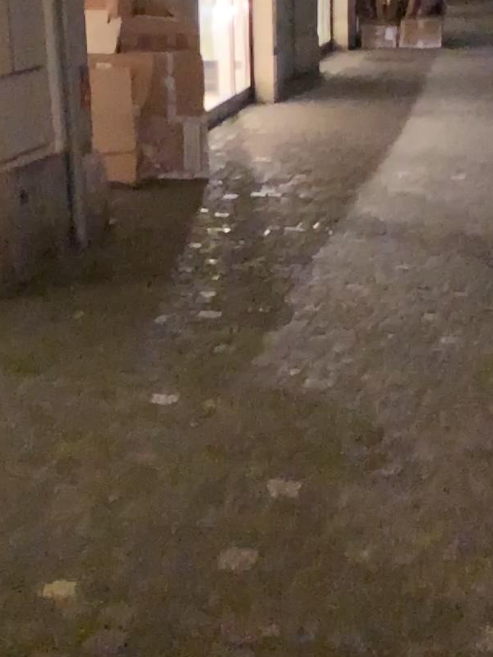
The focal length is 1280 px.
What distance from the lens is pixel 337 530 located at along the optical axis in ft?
10.4

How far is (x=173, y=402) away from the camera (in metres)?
4.06

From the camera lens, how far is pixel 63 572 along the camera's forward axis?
9.78 ft

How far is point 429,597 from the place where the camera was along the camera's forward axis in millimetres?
2846

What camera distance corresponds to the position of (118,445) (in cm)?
373

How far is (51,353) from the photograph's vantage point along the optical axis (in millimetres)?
4532

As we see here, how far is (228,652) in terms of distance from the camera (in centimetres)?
265

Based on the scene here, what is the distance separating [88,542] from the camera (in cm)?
313
